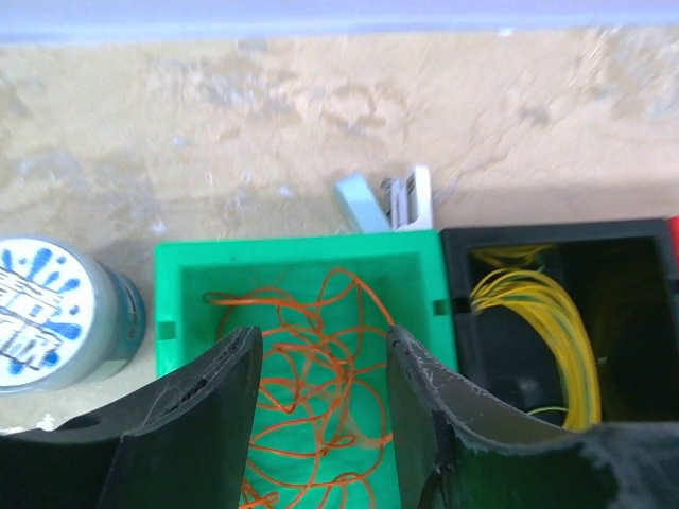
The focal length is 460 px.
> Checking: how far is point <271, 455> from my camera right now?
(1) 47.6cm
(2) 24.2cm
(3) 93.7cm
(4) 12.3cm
(2) 24.2cm
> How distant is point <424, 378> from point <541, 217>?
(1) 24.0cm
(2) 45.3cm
(1) 24.0cm
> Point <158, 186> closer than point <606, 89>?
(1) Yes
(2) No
(1) Yes
